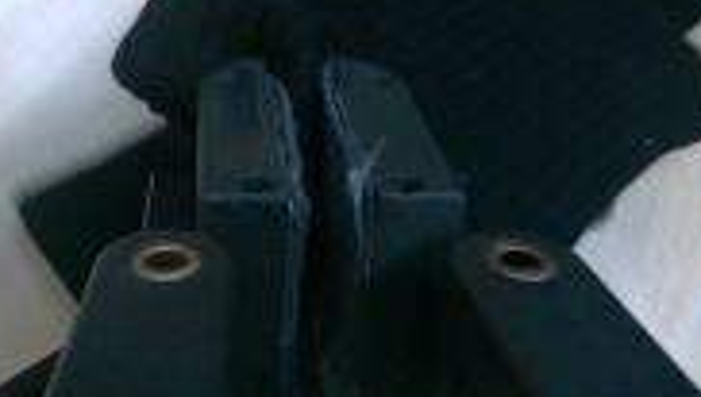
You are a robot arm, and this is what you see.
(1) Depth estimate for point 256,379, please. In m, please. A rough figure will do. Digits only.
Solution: 0.08
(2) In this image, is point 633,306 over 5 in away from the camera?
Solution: yes
